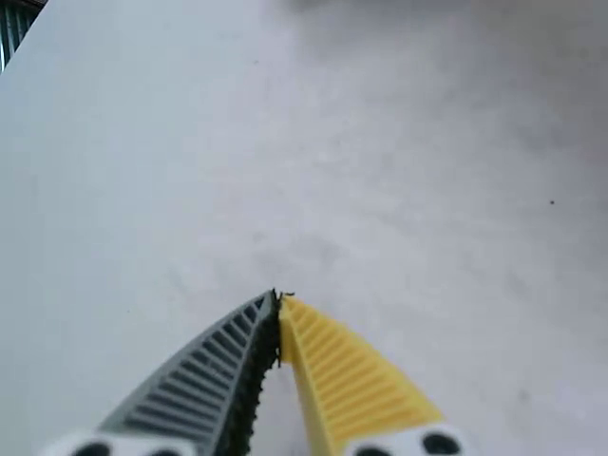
The distance from the bench at x=399, y=142 to pixel x=529, y=301 is 79 mm.
Going straight from pixel x=430, y=108 to pixel x=153, y=147 covers 127 mm.
Taking depth into account, pixel x=544, y=35 and pixel x=461, y=240 are 97 mm apart.
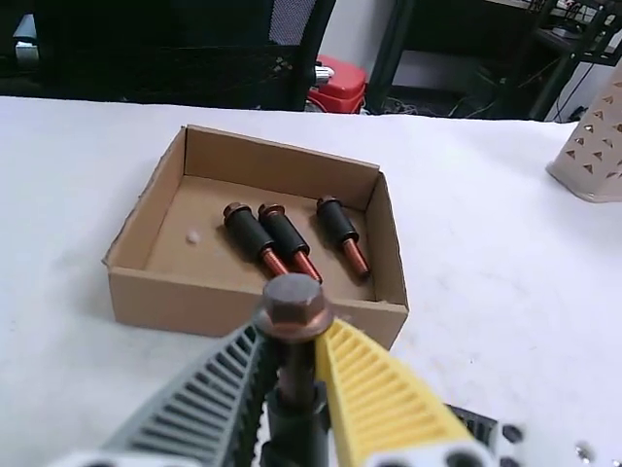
The distance from pixel x=605, y=95 to pixel x=62, y=412 is 556 mm.
Going straight from pixel x=217, y=449 to pixel x=513, y=273 covers 329 mm.
Taking depth into account, pixel x=252, y=293 and pixel x=370, y=290 are 112 mm apart.
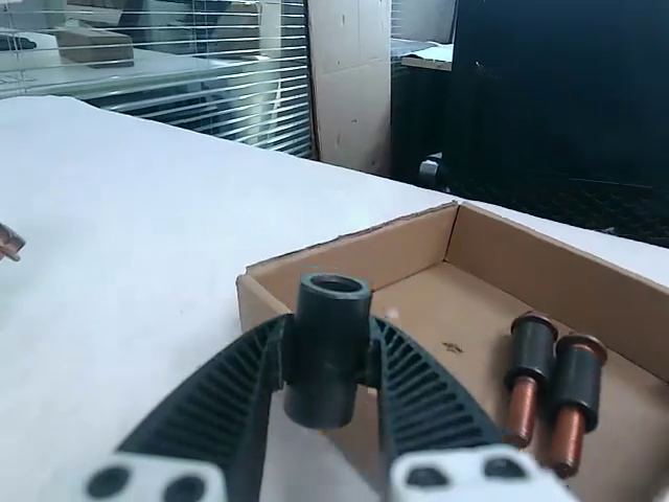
The distance from pixel x=508, y=319 to the sleeve at x=332, y=356 is 150 mm.
Going straight from pixel x=127, y=342 to pixel x=528, y=303 covers 205 mm.
Taking depth into account, pixel x=245, y=295 and pixel x=581, y=279 are 157 mm apart.
